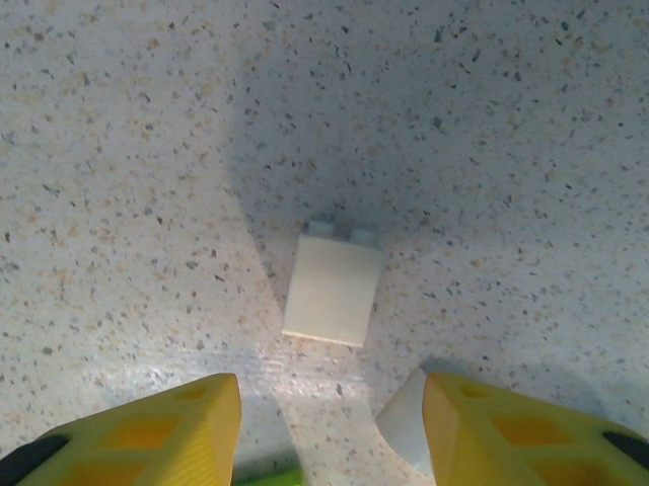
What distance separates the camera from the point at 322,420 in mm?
171

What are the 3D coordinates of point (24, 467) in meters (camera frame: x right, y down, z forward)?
(-0.042, 0.031, 0.056)

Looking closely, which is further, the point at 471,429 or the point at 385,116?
the point at 385,116

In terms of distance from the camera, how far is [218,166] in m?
0.151

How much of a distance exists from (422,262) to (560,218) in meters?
0.059

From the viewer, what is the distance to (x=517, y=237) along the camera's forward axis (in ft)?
0.526

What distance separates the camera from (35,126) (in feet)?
0.480

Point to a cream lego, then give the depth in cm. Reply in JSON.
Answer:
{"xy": [333, 289], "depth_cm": 14.5}

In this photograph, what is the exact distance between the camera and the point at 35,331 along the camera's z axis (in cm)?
16.0

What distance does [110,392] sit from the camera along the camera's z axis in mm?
165

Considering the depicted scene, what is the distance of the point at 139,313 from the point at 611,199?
19.7 cm

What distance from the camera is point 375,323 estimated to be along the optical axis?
0.164m

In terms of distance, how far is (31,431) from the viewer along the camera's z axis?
0.548 feet

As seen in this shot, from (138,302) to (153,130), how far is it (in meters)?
0.068

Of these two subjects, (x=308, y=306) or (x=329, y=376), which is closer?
(x=308, y=306)

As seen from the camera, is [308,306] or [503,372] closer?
[308,306]

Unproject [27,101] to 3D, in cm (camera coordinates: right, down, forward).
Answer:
(-11.0, -5.4, 14.5)

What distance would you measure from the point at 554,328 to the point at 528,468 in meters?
0.133
